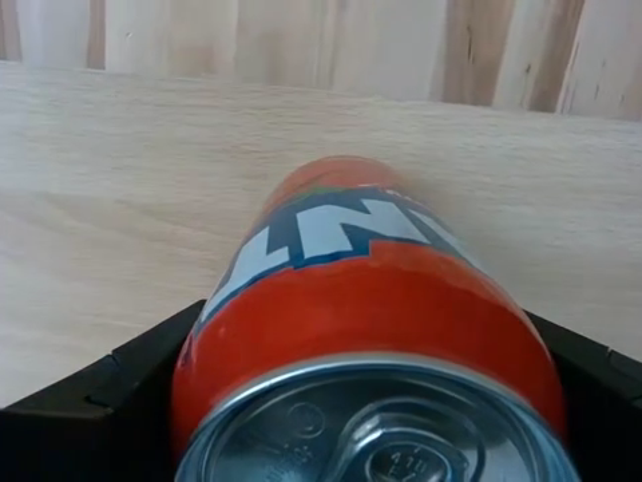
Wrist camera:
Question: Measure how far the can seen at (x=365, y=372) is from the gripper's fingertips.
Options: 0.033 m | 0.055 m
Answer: 0.055 m

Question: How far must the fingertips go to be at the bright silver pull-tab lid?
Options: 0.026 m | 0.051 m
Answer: 0.051 m

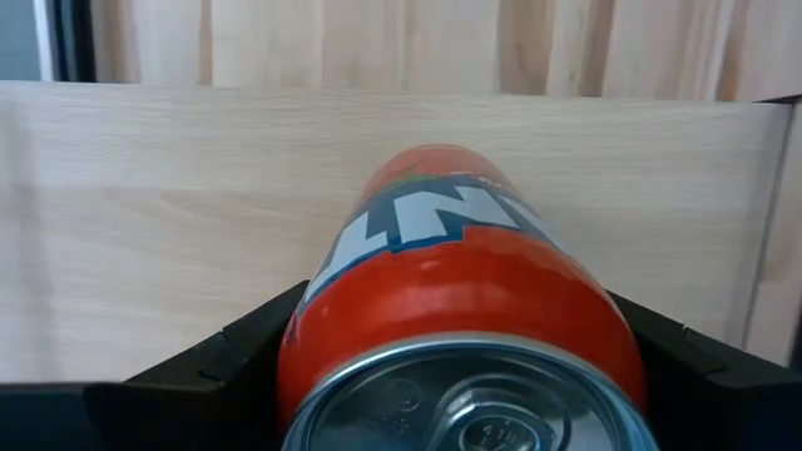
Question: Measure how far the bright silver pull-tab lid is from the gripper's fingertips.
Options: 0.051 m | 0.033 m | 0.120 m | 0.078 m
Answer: 0.051 m

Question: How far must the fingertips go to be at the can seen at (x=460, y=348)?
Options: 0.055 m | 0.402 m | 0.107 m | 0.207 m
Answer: 0.055 m

